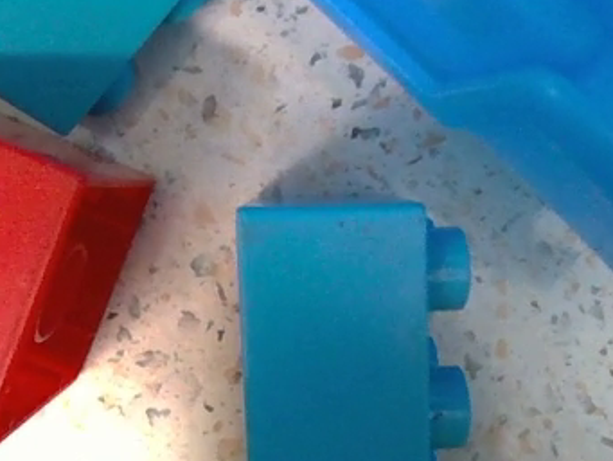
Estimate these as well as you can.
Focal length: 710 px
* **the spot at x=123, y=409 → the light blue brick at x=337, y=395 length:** 4.6 centimetres.
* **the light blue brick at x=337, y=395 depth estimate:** 7.1 centimetres.
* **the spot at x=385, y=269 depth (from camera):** 7.0 centimetres.
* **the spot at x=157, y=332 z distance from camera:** 10.3 centimetres.
